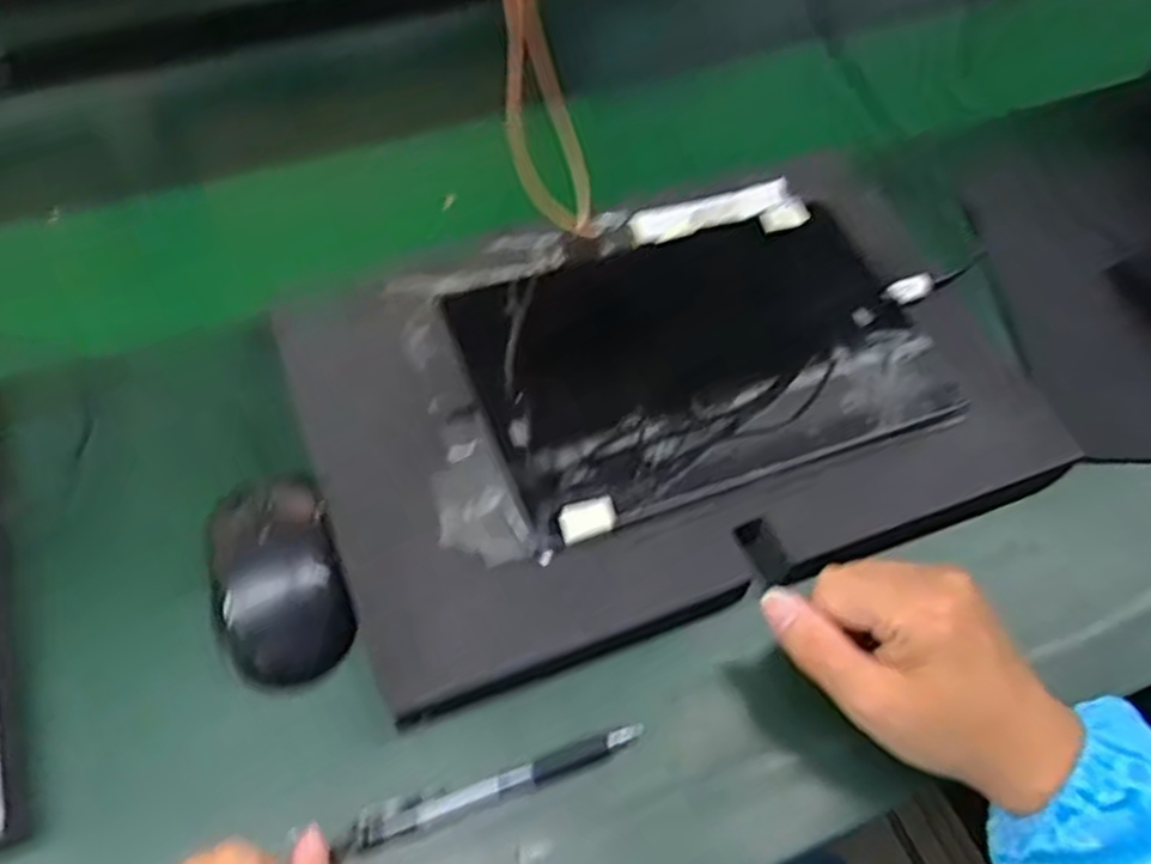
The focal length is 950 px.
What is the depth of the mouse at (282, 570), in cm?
46.7
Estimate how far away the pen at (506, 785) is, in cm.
42.3
